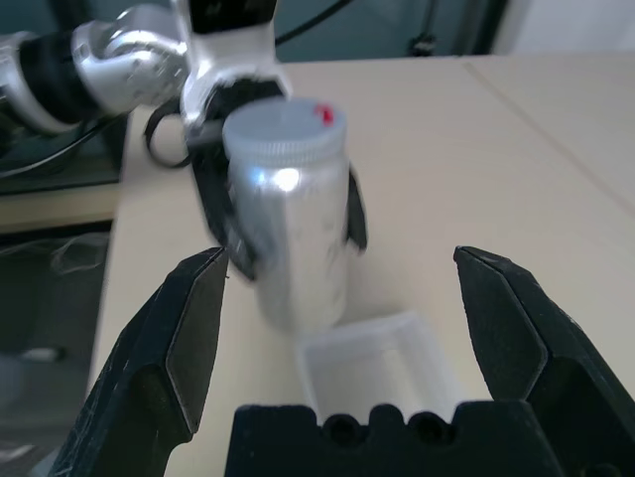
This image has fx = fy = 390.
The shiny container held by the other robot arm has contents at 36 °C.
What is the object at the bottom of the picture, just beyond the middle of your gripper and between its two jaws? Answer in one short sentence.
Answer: It is a shallow, whitish, translucent plastic tray.
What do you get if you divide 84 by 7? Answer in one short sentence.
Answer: 84 divided by 7 is 12.
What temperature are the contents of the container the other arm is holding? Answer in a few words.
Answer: 36 °C
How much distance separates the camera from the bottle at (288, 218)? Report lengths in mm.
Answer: 167 millimetres.
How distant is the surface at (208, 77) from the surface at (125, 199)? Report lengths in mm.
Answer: 261 millimetres.
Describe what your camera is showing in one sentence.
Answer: Another robot arm is gripping a silvery, shiny container with a grey lid above a pale table, with a small translucent tray nearby and the dark jaws of my own gripper in the foreground.
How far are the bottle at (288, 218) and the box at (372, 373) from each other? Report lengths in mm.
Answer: 192 millimetres.
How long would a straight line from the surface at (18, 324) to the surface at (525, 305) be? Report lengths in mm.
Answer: 1413 millimetres.
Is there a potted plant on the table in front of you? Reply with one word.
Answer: No
